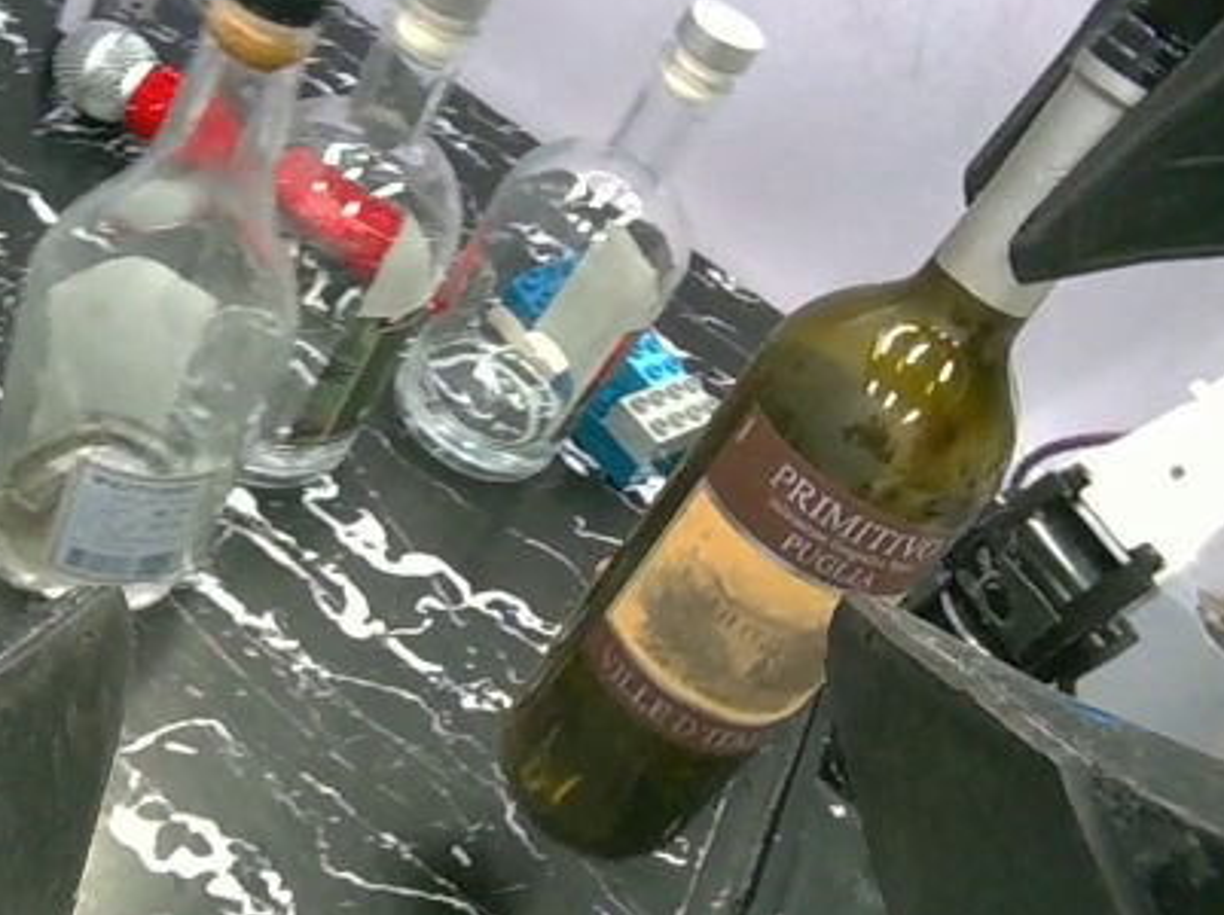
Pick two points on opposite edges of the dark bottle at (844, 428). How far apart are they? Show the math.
Physical size: about 6.9 cm
Edge pixels: (760, 354), (959, 529)
Size in pixels = sqrt((959 - 760)^2 + (529 - 354)^2) = 265 px
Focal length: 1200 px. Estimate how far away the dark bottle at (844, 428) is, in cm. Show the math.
Distance from the camera = focal length * physical size / size in pixels = 1200 * 6.9 / 265 = 31.2 cm
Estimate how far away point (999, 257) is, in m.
0.284
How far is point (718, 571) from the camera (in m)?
0.330
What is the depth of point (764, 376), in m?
0.321
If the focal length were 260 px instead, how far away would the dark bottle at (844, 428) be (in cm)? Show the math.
Distance from the camera = focal length * physical size / size in pixels = 260 * 6.9 / 265 = 6.8 cm
